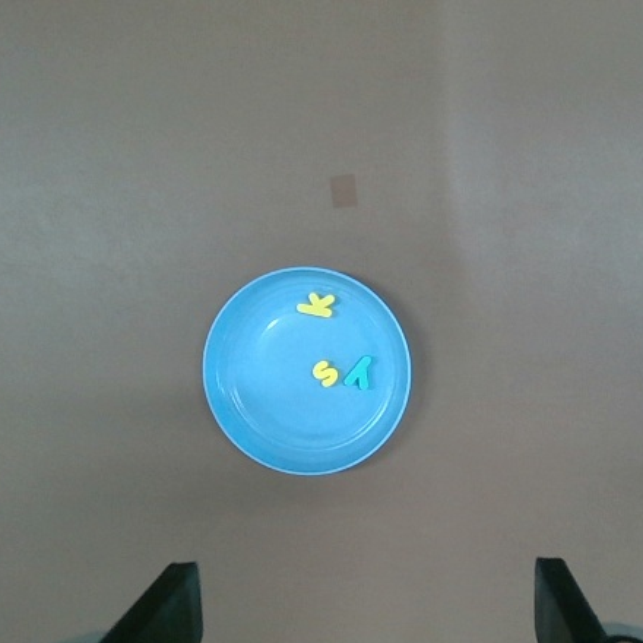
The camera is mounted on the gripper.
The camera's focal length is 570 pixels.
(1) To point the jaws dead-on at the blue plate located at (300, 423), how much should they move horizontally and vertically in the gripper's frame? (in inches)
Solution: Move 3.8 inches left and 1.5 inches down.
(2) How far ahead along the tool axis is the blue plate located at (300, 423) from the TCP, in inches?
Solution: Something like 15.5 inches.
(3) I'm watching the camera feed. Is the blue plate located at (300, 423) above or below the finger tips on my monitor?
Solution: In the image, the blue plate located at (300, 423) is above the finger tips.
